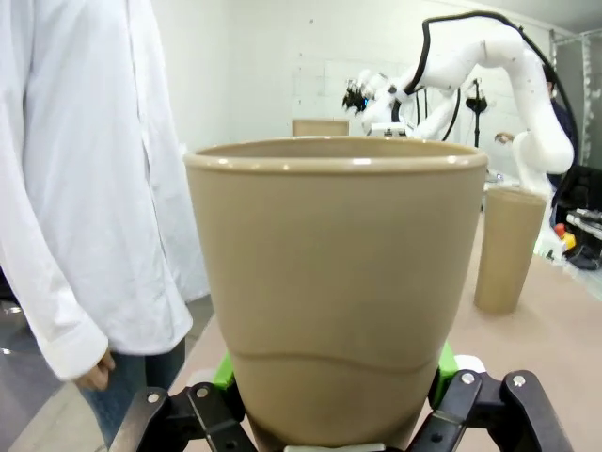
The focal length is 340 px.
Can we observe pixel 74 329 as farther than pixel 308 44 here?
No

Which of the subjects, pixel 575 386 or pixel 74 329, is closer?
pixel 575 386

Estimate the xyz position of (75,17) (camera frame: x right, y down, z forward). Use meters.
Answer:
(-0.333, -0.315, 0.351)

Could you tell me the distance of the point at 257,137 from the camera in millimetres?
3698

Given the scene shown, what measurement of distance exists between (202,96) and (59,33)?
2.55 m

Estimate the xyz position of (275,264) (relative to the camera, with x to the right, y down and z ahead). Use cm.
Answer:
(-0.5, 0.6, 6.4)

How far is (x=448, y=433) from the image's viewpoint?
7.0cm

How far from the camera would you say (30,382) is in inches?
48.45

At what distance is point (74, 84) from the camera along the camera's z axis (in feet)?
1.24

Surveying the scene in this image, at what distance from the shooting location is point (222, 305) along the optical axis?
0.08 meters

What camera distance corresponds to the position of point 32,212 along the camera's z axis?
347mm

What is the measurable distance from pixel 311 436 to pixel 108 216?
46.3cm

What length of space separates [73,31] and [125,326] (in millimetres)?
454

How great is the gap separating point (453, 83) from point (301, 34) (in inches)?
123.75

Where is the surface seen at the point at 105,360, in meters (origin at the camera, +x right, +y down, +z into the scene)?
(-0.309, 0.203, 0.452)

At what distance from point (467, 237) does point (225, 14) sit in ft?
12.38

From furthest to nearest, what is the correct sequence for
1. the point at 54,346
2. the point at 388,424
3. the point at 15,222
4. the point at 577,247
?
the point at 577,247 > the point at 54,346 > the point at 15,222 > the point at 388,424

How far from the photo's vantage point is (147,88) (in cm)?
50.4

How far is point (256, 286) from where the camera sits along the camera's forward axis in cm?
6.9

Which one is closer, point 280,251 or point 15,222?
point 280,251

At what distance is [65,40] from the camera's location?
1.149 feet

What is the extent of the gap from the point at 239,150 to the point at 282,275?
47mm

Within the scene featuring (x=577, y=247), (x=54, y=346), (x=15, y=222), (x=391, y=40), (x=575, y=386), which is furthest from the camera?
(x=391, y=40)
